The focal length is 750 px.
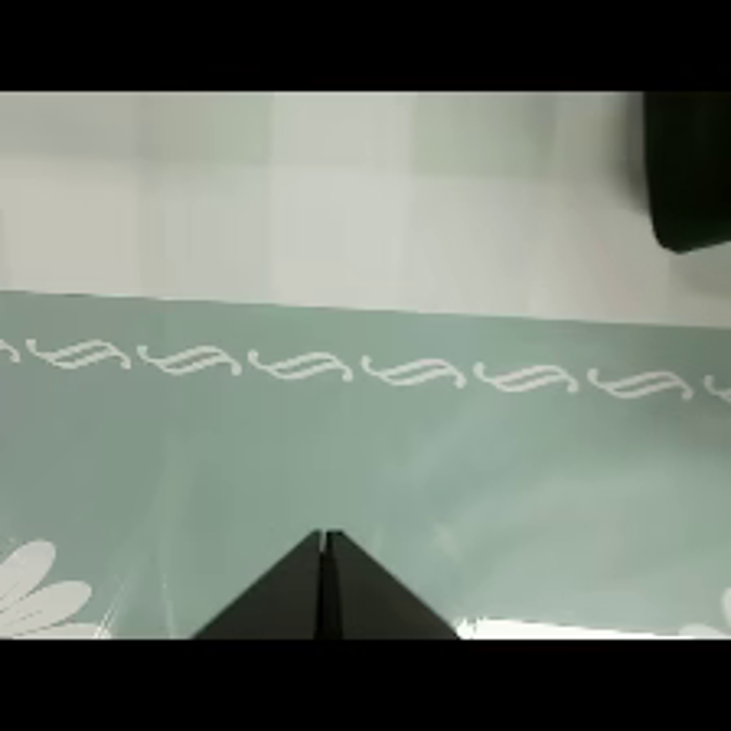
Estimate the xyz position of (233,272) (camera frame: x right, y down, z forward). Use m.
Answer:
(-0.027, -0.043, 0.238)

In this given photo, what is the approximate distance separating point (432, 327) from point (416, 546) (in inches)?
3.15

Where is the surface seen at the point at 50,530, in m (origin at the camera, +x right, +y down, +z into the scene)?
(-0.096, 0.045, 0.270)

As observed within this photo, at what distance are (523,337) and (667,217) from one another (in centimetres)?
5.4

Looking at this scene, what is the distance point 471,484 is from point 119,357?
127mm

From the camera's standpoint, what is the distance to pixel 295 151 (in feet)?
0.740

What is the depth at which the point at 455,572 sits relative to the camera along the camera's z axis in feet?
0.887

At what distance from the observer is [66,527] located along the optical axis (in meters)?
0.269

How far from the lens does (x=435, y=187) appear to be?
228 mm

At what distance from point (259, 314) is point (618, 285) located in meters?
0.114

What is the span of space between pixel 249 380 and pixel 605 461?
0.124 metres

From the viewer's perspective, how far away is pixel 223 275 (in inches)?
9.38

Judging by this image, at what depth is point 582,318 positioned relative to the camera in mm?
240

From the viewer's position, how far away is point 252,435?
0.838ft

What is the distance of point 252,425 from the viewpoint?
25.4 cm

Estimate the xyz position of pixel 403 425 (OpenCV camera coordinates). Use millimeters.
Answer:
(29, 7, 252)

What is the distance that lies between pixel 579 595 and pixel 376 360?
115 mm

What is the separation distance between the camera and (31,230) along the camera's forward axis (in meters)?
0.235
